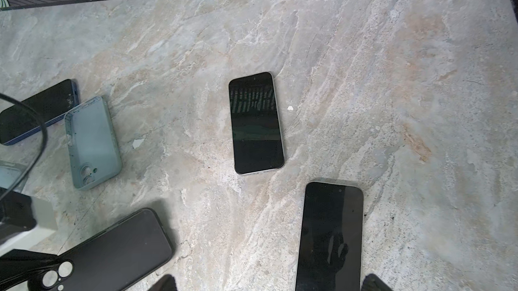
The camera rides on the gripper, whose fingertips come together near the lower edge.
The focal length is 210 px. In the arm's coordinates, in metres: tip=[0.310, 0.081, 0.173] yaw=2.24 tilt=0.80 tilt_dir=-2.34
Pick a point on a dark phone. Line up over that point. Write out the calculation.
Dark phone: at (115, 258)
Where the gripper would land: (284, 258)
Error right in the picture ≈ -0.218 m
Error up in the picture ≈ 0.002 m
Picture right, in the arm's axes = (cos(yaw), sin(yaw)) = (cos(2.24), sin(2.24)) = (-0.620, 0.784)
Picture up, in the arm's axes = (-sin(yaw), cos(yaw)) = (-0.784, -0.620)
Move = error right × picture right + error up × picture up = -0.218 × (-0.620, 0.784) + 0.002 × (-0.784, -0.620) = (0.134, -0.172) m
Target = tip + move = (0.310, 0.081) + (0.134, -0.172) = (0.444, -0.091) m
Length of the move = √(0.134² + (-0.172)²) = 0.218 m
Lined up already (within 0.02 m)? 0.218 ≥ 0.02, so no
